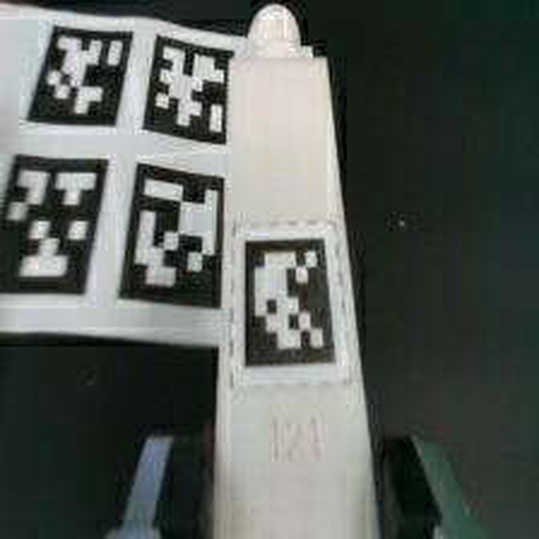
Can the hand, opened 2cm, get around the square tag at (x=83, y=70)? No.
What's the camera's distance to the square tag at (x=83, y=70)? 0.222m.
